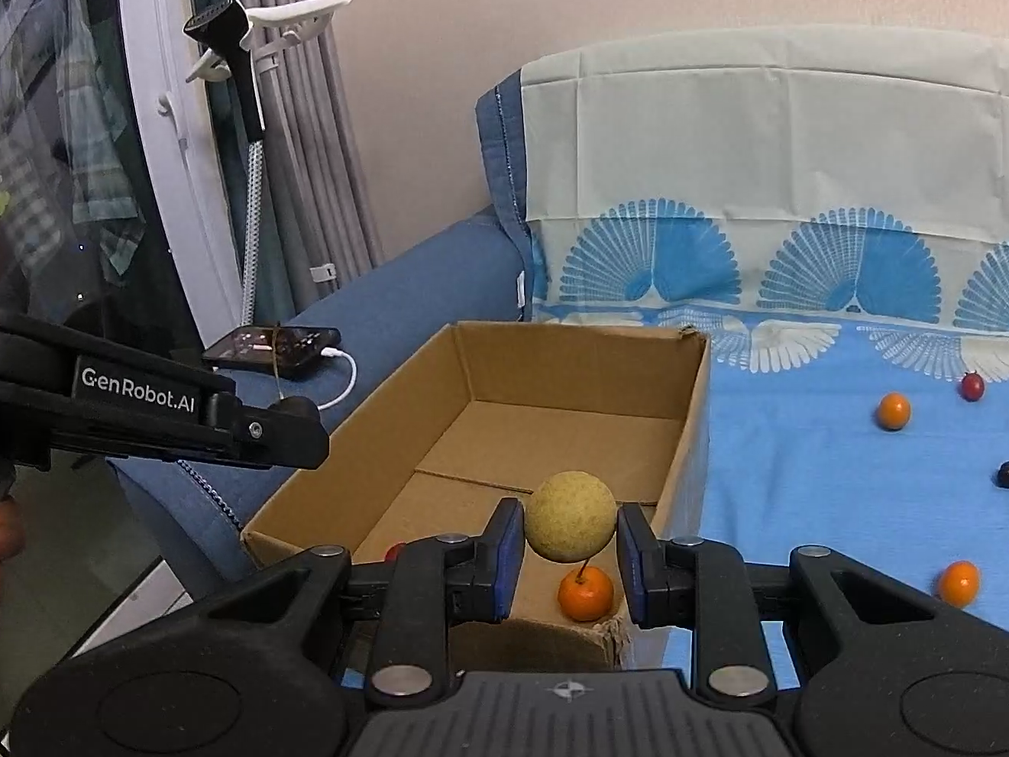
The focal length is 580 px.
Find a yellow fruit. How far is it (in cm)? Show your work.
Location: (570, 511)
Opposite edges: (570, 471), (570, 562)
Span in pixels = 562 - 471 = 91 px
Real span: about 2.2 cm
Depth = focal length * real span / span in pixels = 580 * 2.2 / 91 = 14.0 cm
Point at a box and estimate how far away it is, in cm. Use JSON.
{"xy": [493, 408], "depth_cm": 63.4}
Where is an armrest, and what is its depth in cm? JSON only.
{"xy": [460, 273], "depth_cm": 73.8}
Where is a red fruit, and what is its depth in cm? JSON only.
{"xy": [973, 387], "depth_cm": 54.3}
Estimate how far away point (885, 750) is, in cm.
4.1
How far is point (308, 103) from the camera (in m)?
0.962
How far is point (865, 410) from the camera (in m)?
0.576
